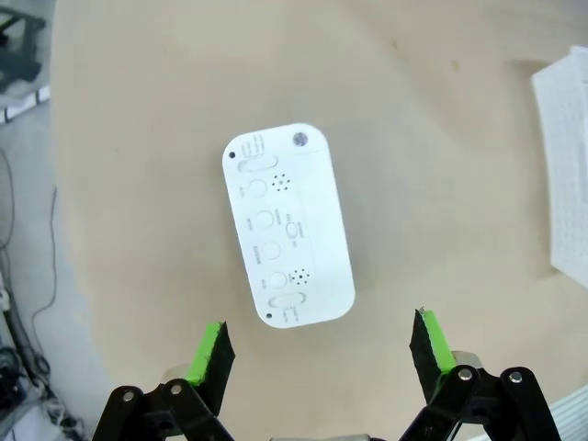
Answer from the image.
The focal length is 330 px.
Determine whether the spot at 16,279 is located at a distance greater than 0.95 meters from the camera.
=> yes
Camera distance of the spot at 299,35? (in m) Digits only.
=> 0.242
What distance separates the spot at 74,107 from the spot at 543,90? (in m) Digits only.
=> 0.438
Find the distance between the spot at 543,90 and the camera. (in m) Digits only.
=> 0.232
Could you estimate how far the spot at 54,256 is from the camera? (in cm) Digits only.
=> 118.3
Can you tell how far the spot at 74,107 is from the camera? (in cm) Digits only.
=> 24.7
